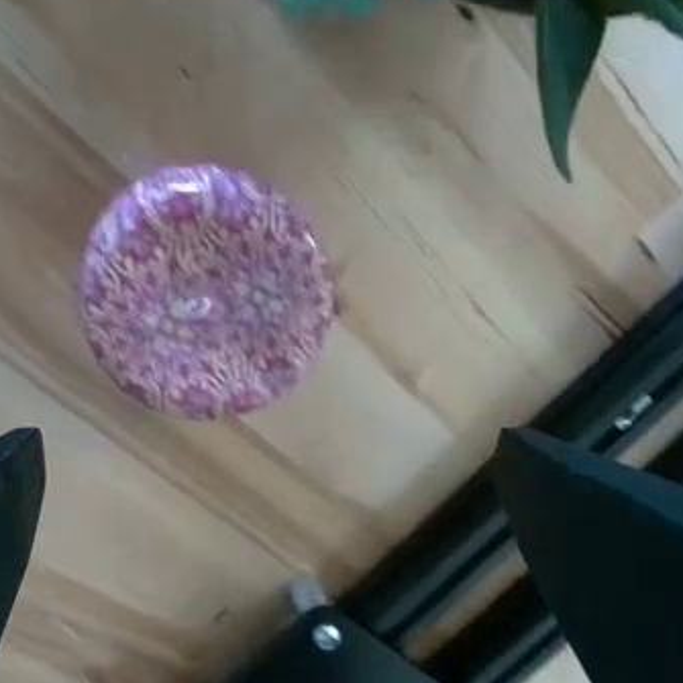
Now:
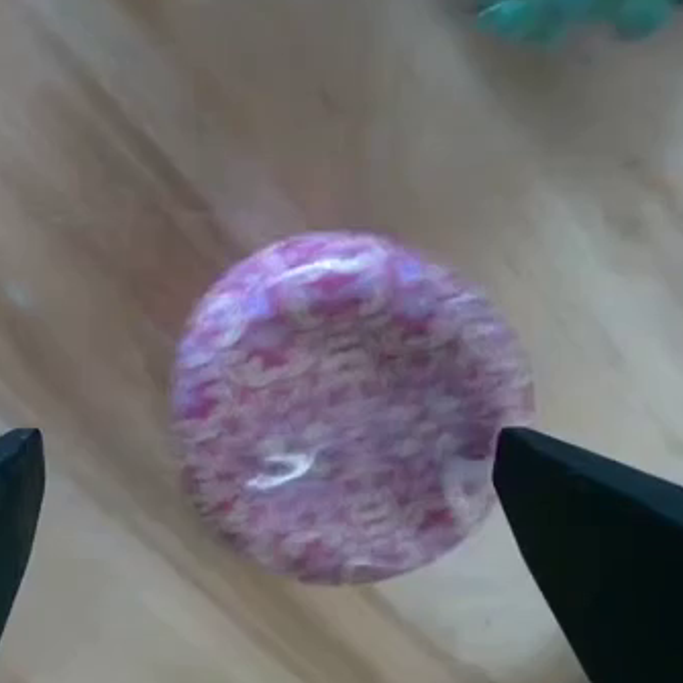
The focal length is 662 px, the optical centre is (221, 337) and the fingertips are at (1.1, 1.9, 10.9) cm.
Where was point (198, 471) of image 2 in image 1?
[100, 341]
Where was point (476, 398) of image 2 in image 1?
[289, 273]
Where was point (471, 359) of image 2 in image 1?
[281, 246]
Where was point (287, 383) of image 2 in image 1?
[155, 273]
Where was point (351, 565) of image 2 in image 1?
[220, 403]
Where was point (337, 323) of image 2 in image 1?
[183, 228]
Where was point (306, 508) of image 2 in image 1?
[180, 363]
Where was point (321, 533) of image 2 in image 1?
[193, 380]
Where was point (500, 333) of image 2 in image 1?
[297, 225]
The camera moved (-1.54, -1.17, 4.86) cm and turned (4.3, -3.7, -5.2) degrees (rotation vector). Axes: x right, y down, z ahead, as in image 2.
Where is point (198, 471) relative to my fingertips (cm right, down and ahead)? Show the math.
Match in image 1: (100, 341)
Lens distortion: small
With the camera's turn undone = (100, 341) rotated by (-4.3, 3.7, 5.2) degrees = (141, 381)
Disparity in y = 381 - 471 = -90 px
Pixels from centre = 381 - 337 = 44 px
Depth = (focal length * move down - pixels from centre * move ahead) / disparity = (662 * (-1.17) - 44 * 4.86) / (-90) = (-774.54 - 213.84) / (-90) = -988.38 / (-90) = 11.0 cm
Right of the camera = (x - centre x) * depth / focal length = (198 - 221) * 11.0 / 662 = -0.4 cm
Down from the camera = (y - centre y) * depth / focal length = (471 - 337) * 11.0 / 662 = 2.2 cm
From the fingertips = (right, down, depth) - fingertips = (-0.4, 2.2, 11.0) - (1.1, 1.9, 10.9) = (-1.5, 0.3, 0.1) cm
Between the fingers? yes
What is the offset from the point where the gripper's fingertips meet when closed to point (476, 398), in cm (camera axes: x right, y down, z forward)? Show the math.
Match in image 1: (289, 273)
Lens distortion: small
With the camera's turn undone = (289, 273) rotated by (-4.3, 3.7, 5.2) degrees = (335, 331)
Disparity in x = 335 - 476 = -141 px
Pixels from centre = 335 - 221 = 114 px
Depth = (focal length * move right - pixels from centre * move ahead) / disparity = (662 * (-1.54) - 114 * 4.86) / (-141) = (-1019.48 - 554.04) / (-141) = -1573.52 / (-141) = 11.2 cm
Right of the camera = (x - centre x) * depth / focal length = (476 - 221) * 11.2 / 662 = 4.3 cm
Down from the camera = (y - centre y) * depth / focal length = (398 - 337) * 11.2 / 662 = 1.0 cm
From the fingertips = (right, down, depth) - fingertips = (4.3, 1.0, 11.2) - (1.1, 1.9, 10.9) = (3.2, -0.9, 0.3) cm
Between the fingers? maybe
